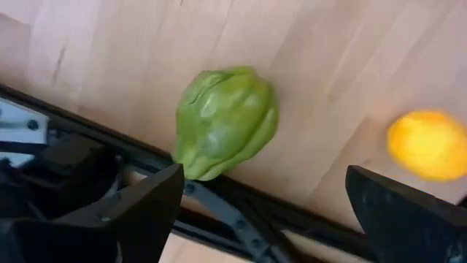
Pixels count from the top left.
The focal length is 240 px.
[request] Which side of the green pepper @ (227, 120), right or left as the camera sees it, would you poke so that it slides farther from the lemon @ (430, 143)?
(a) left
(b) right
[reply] b
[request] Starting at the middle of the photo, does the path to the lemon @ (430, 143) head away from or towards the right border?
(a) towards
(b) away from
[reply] a
